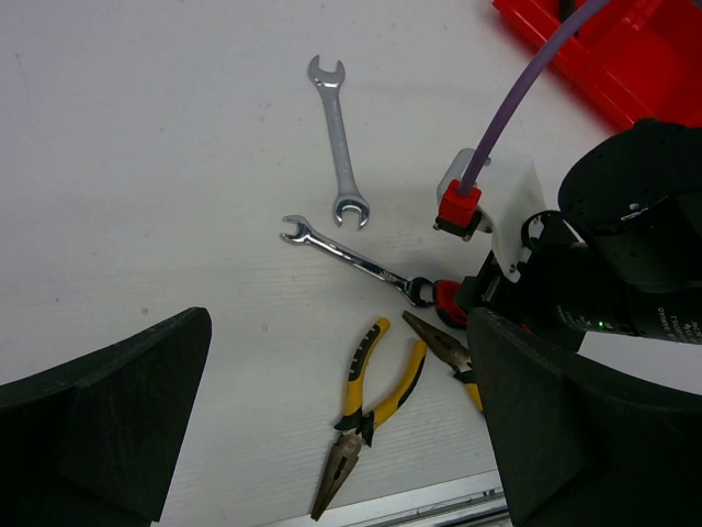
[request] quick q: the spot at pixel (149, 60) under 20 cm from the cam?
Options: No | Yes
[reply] No
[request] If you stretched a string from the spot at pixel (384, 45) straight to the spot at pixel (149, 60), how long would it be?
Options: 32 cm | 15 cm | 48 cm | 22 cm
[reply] 22 cm
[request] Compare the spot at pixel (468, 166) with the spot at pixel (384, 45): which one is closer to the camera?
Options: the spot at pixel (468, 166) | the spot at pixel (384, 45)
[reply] the spot at pixel (468, 166)
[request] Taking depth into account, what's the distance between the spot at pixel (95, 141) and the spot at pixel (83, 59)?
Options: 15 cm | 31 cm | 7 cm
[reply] 7 cm
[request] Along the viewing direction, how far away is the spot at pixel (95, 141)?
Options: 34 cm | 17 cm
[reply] 34 cm
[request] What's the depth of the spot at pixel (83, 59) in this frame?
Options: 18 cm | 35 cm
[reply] 35 cm
